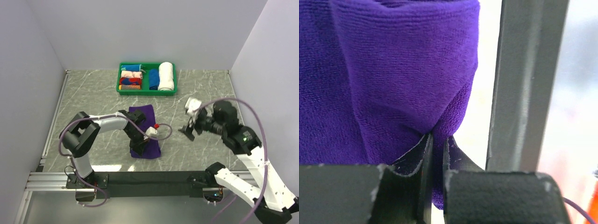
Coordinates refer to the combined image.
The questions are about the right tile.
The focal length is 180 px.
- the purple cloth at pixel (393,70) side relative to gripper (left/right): left
